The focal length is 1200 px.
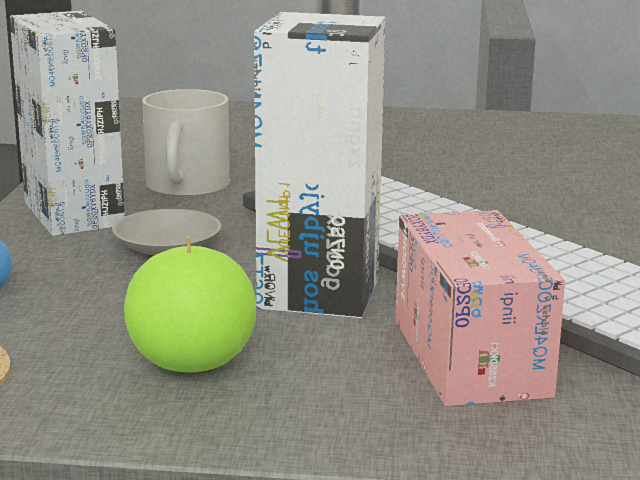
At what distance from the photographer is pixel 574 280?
0.85 m

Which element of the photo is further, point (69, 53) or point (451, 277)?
point (69, 53)

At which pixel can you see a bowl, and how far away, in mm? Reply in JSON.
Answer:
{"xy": [165, 229], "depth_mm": 974}

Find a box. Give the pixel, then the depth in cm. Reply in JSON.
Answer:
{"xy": [318, 161], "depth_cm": 79.1}

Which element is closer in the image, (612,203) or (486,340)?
(486,340)

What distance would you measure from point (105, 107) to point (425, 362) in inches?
14.32

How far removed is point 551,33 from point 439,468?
3.25 metres

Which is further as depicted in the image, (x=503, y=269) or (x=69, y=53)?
(x=69, y=53)

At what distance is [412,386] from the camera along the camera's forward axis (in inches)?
28.84

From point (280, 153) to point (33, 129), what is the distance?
0.901ft

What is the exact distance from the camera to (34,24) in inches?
37.49

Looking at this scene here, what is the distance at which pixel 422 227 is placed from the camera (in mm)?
771

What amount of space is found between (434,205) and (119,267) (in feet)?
0.88

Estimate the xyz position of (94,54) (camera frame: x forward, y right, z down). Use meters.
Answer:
(0.936, -0.177, -0.145)

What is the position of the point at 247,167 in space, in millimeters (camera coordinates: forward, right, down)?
(1152, -70, -70)

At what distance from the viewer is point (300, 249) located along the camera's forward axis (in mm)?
816

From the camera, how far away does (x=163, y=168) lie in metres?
1.07

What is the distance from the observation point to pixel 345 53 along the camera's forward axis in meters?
0.76

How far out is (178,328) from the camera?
706mm
